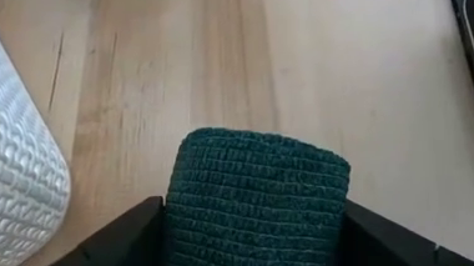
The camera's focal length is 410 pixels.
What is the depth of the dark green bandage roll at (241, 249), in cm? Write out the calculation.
Actual size ≈ 4.0 cm
Edges: (165, 241), (335, 259)
Apparent size = √((335 - 165)² + (259 - 241)²) = 171 px
Depth = focal length · actual size / apparent size = 410 · 4.0 / 171 = 9.6 cm
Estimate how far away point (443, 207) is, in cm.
12.6
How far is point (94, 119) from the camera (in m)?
0.152
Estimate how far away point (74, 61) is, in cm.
16.2
